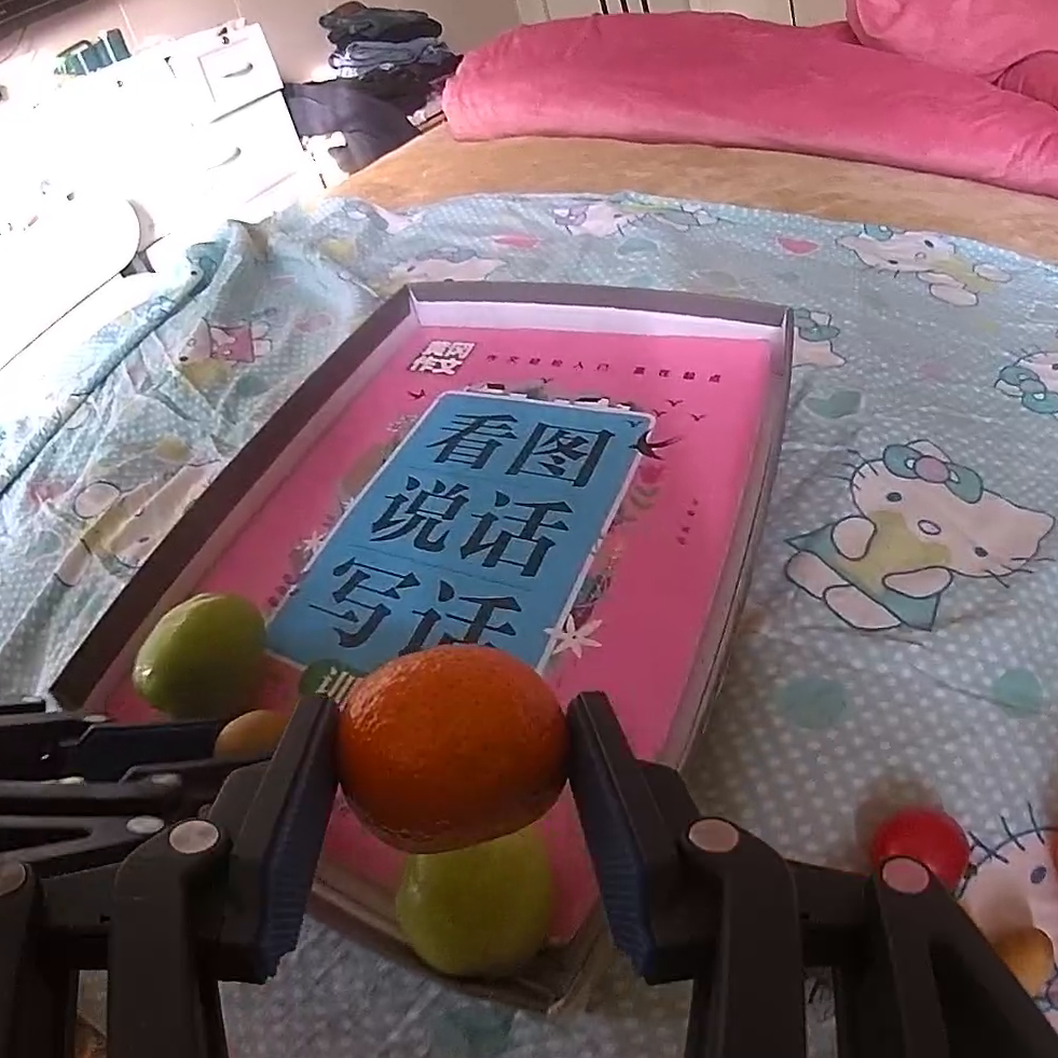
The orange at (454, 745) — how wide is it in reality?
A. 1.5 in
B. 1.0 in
A. 1.5 in
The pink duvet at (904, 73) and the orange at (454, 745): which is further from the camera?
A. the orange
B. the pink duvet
B. the pink duvet
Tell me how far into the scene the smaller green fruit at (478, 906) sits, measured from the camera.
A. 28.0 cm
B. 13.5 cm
B. 13.5 cm
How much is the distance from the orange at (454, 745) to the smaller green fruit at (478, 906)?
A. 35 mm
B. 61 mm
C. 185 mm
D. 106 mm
B. 61 mm
